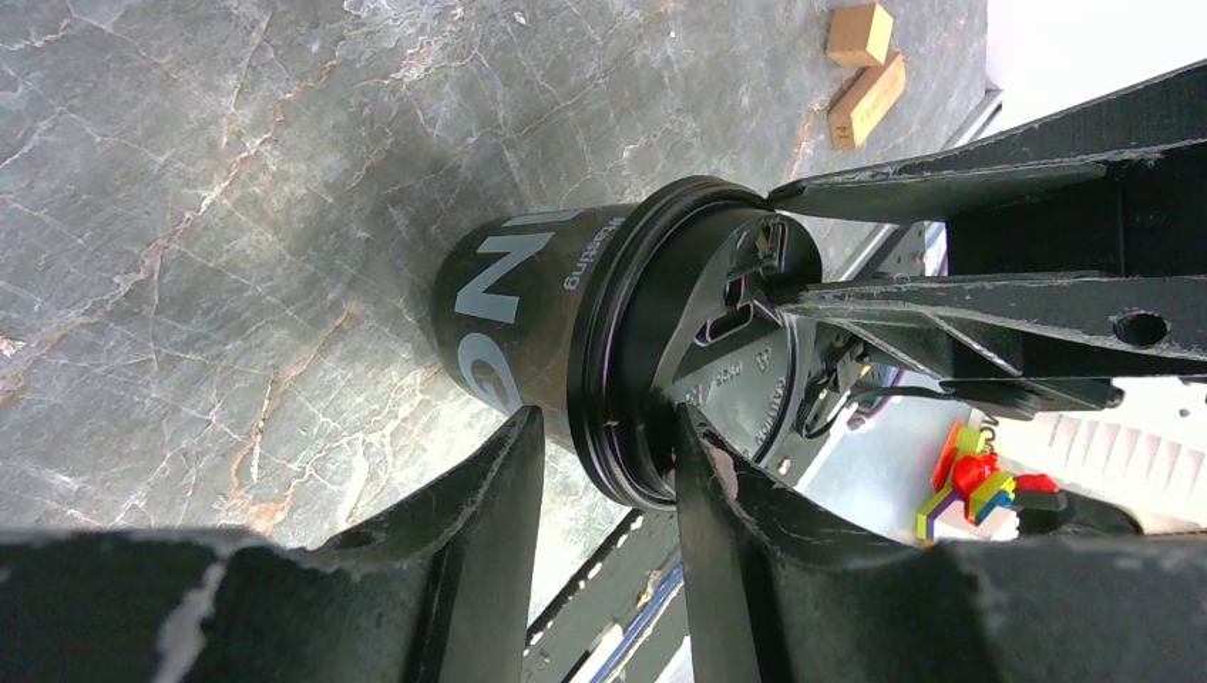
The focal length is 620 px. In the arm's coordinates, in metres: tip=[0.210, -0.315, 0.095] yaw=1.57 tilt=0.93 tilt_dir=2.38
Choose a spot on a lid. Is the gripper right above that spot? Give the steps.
Lid: at (646, 327)
Going straight down, the gripper lands at: (605, 420)
Gap right in the picture ≈ 0.003 m
Gap up in the picture ≈ 0.025 m
Picture right, in the arm's axes = (cos(yaw), sin(yaw)) = (cos(1.57), sin(1.57)) = (0.001, 1.000)
Picture up, in the arm's axes = (-sin(yaw), cos(yaw)) = (-1.000, 0.001)
Move = gap right × picture right + gap up × picture up = 0.003 × (0.001, 1.000) + 0.025 × (-1.000, 0.001) = (-0.025, 0.003) m
New position = tip + move = (0.210, -0.315) + (-0.025, 0.003) = (0.185, -0.312) m
Length of the move = √((-0.025)² + 0.003²) = 0.025 m
Lined up (within 0.02 m)? 0.025 ≥ 0.02, so no
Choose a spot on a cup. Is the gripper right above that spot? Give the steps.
Cup: at (520, 315)
Going straight down, the gripper lands at: (605, 420)
Gap right in the picture ≈ -0.005 m
Gap up in the picture ≈ 0.023 m
Picture right, in the arm's axes = (cos(yaw), sin(yaw)) = (cos(1.57), sin(1.57)) = (0.001, 1.000)
Picture up, in the arm's axes = (-sin(yaw), cos(yaw)) = (-1.000, 0.001)
Move = gap right × picture right + gap up × picture up = -0.005 × (0.001, 1.000) + 0.023 × (-1.000, 0.001) = (-0.023, -0.005) m
New position = tip + move = (0.210, -0.315) + (-0.023, -0.005) = (0.187, -0.320) m
Length of the move = √((-0.023)² + (-0.005)²) = 0.024 m
Lined up (within 0.02 m)? 0.024 ≥ 0.02, so no
